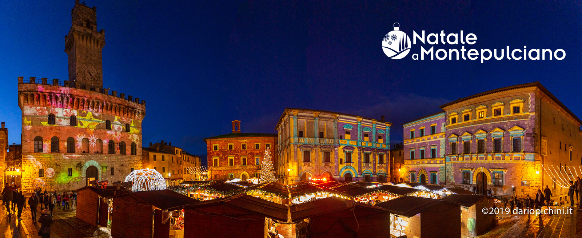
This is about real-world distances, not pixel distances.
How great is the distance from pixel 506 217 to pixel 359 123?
22.7 meters

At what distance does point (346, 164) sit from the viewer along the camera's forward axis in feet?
124

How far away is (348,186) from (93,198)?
14064mm

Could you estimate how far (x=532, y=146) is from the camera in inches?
961

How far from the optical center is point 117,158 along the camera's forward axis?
1607 inches

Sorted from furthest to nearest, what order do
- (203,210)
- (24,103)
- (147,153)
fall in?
(147,153)
(24,103)
(203,210)

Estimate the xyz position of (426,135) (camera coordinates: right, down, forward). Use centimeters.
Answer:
(1643, 201, 3534)

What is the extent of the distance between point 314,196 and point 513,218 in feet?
38.9

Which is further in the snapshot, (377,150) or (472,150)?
(377,150)

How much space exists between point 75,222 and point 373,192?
647 inches

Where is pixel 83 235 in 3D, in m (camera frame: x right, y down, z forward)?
(-9.24, 5.21, 12.98)

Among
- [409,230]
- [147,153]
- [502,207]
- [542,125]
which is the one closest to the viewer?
[409,230]

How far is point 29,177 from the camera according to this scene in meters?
33.6

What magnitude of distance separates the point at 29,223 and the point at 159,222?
1051cm

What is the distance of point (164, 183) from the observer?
23.7 metres

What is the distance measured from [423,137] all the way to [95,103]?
42622 millimetres

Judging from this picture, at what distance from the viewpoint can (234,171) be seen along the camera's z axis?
159 feet

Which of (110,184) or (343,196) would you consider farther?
(110,184)

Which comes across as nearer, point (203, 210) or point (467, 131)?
point (203, 210)

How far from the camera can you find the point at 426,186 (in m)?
21.4

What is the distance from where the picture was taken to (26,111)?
3422cm

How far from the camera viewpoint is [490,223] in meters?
14.2

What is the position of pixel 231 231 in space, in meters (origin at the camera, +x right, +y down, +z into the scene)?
(-1.79, 3.38, 8.79)
